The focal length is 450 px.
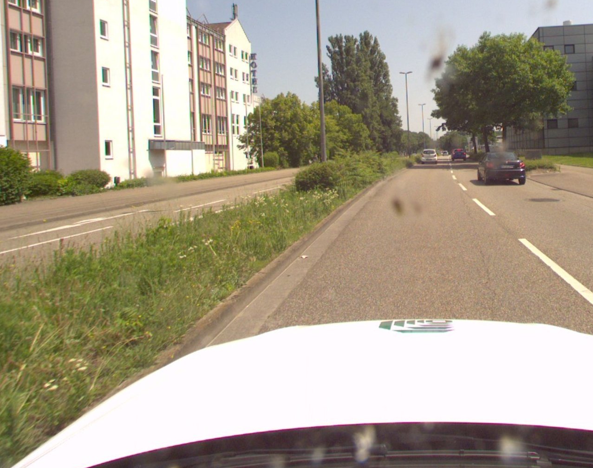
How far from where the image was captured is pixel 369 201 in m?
13.6

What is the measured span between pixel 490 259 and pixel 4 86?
111 ft

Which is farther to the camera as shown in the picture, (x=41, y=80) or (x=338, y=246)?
(x=41, y=80)

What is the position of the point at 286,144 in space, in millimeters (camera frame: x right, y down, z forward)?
(-856, -9744, 51085)

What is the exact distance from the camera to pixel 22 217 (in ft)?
56.9

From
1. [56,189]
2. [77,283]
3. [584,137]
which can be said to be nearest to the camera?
[77,283]

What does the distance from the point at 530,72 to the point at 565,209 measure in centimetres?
2563

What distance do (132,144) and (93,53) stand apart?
6.85 meters

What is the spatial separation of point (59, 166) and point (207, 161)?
2067cm

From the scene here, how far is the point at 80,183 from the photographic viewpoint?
25.3 metres

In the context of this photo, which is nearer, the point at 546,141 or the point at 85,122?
the point at 85,122

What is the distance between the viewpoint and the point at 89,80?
33418 mm

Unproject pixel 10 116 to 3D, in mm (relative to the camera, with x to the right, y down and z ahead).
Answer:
(-16875, -7462, 31992)

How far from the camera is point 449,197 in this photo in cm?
1360

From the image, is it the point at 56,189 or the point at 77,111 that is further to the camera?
the point at 77,111

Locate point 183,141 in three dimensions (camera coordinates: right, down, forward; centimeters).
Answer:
(-958, -831, 4311)

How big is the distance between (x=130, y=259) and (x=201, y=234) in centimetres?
146

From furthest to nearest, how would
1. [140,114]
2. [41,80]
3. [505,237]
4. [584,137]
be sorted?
1. [584,137]
2. [140,114]
3. [41,80]
4. [505,237]

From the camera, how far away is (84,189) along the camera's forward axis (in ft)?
80.9

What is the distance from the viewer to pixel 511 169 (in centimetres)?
1567

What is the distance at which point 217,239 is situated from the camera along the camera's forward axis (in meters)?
6.76

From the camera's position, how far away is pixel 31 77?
33.1 m

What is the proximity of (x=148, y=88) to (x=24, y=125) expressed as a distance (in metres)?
8.71
